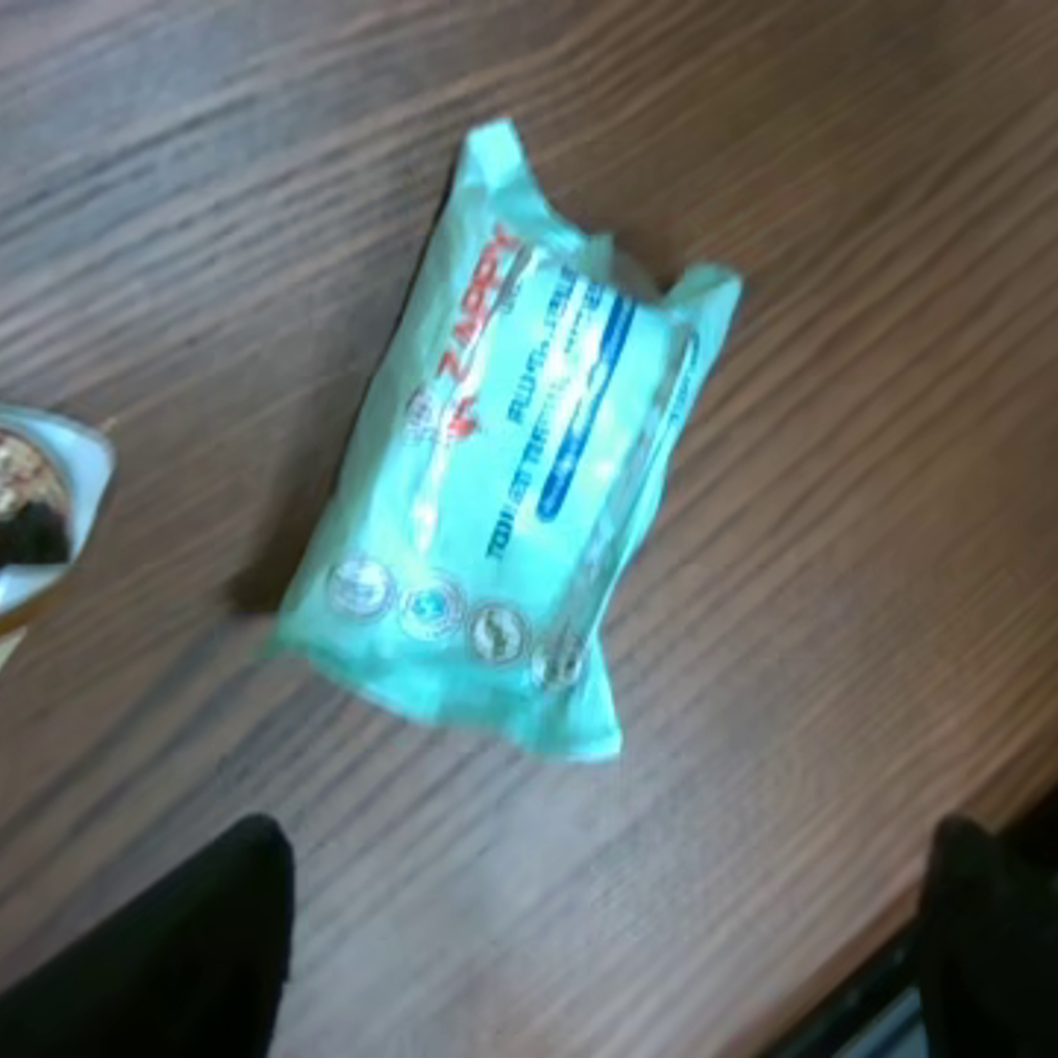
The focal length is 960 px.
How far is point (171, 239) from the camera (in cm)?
19.7
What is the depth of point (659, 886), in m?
0.269
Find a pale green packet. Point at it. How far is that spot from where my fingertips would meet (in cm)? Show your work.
Where the fingertips would meet: at (584, 870), depth ≈ 9.5 cm
Pale green packet: at (542, 371), depth ≈ 19.3 cm
Ahead = object depth − fingertip depth = 19.3 − 9.5 = 9.8 cm
Right of the fingertips ≈ -0.9 cm
Down from the fingertips ≈ -6.6 cm
Distance = √(ahead² + right² + down²) = √(9.8² + (-0.9)² + (-6.6)²) = 11.8 cm
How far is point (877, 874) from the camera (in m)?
0.300
